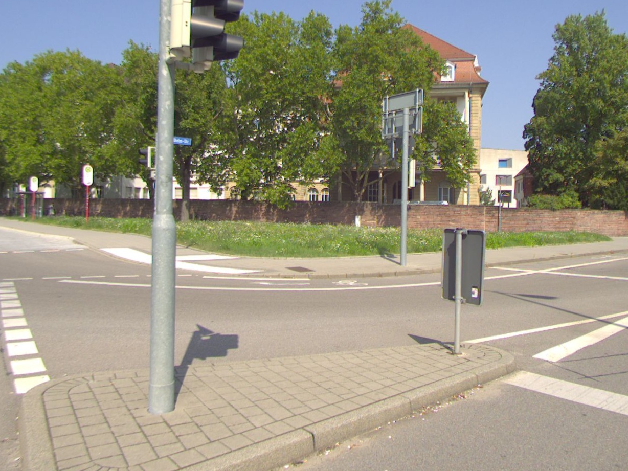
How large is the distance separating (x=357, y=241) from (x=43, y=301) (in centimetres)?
1252

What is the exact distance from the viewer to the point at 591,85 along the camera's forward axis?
5062 centimetres

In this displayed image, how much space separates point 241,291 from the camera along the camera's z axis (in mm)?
9837

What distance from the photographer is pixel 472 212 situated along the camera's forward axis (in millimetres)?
42636

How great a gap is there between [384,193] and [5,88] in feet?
132

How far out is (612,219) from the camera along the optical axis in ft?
145

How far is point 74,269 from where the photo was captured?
11781 millimetres

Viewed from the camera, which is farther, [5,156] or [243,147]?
[5,156]

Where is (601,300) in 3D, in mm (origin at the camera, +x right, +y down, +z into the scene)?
(5365, 1162, 9402)

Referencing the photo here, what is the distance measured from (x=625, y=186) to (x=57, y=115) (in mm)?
52287

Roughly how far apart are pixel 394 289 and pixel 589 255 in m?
14.4

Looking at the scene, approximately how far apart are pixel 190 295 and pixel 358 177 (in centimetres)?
3826

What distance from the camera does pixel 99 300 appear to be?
8.24m

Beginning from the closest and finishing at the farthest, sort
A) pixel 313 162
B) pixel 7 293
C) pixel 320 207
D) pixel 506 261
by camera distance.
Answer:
pixel 7 293
pixel 506 261
pixel 313 162
pixel 320 207

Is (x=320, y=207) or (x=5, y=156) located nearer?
(x=320, y=207)

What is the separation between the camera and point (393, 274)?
13.5 metres

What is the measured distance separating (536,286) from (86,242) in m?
14.6

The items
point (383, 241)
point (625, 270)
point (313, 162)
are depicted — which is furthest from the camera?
point (313, 162)

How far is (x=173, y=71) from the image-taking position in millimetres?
3397

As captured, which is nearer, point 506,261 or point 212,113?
point 506,261

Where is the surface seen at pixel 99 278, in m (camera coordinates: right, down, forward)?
(-4.44, 0.85, 10.69)

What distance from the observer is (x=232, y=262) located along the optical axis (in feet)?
47.3

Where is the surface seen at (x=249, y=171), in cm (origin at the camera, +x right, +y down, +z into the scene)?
(-555, -541, 4418)
